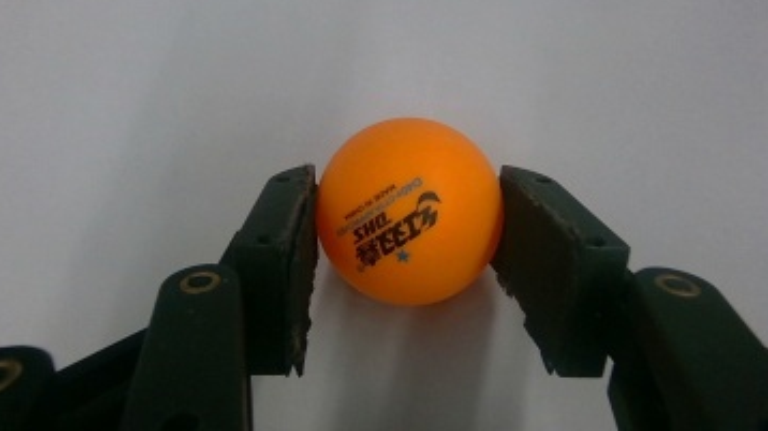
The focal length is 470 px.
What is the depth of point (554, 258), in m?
0.072
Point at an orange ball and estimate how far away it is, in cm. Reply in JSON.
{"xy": [410, 209], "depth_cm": 7.6}
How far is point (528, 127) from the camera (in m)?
0.133
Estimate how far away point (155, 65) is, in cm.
15.2
